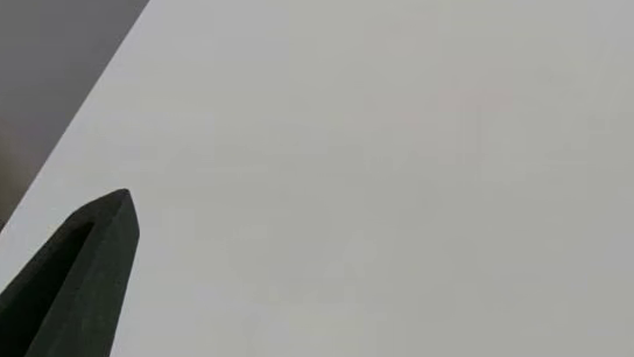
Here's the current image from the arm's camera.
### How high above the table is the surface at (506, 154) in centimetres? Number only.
0.0

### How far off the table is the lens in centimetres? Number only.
28.8

